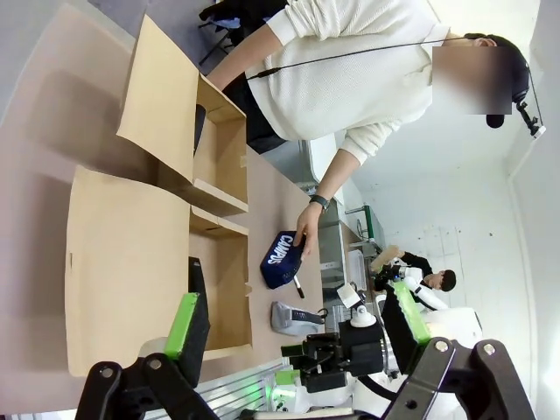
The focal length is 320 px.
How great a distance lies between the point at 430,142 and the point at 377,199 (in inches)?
45.78

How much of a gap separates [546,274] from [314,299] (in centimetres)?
318.5

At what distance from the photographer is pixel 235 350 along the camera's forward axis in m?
0.531

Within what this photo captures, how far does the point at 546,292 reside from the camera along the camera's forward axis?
2549mm

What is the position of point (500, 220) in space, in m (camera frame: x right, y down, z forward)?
(2.763, 0.079, 3.316)

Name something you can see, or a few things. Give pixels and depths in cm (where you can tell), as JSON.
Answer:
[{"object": "marker", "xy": [297, 286]}, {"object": "box", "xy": [131, 255], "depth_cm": 36.1}, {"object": "case", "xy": [293, 316], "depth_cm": 83.5}, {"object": "pouch", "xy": [281, 260], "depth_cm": 87.3}]

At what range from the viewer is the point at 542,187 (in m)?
2.628

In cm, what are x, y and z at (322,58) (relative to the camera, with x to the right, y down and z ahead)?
(11.8, -43.2, 79.9)

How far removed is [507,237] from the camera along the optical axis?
10.541 ft

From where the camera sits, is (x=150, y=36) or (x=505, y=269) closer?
(x=150, y=36)

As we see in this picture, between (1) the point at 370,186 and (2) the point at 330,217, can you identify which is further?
(1) the point at 370,186

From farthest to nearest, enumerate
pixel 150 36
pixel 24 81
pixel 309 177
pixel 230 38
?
pixel 230 38
pixel 309 177
pixel 150 36
pixel 24 81

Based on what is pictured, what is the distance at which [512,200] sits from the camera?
129.85 inches

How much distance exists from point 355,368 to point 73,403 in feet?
1.347

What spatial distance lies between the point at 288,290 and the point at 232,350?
463 mm

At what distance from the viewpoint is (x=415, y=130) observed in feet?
10.080

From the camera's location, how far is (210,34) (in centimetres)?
249.3

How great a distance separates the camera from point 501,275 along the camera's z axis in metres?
3.120
